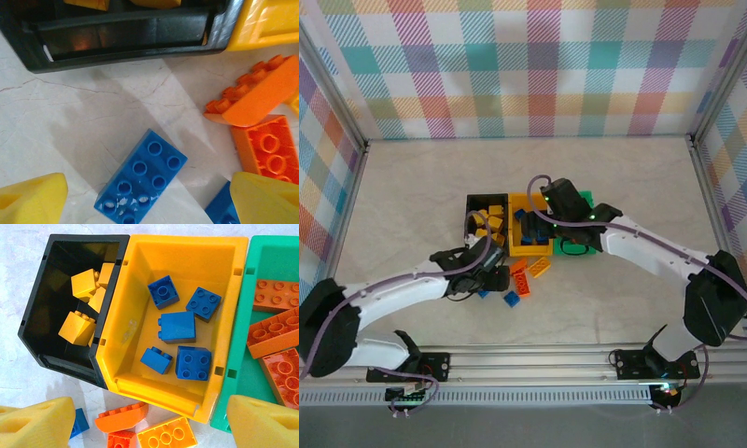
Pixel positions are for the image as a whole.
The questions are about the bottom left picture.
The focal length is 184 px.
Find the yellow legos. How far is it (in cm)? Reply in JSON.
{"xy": [77, 327], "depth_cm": 25.6}
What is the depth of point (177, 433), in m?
0.21
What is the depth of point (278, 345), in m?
0.18
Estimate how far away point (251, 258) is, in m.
0.16
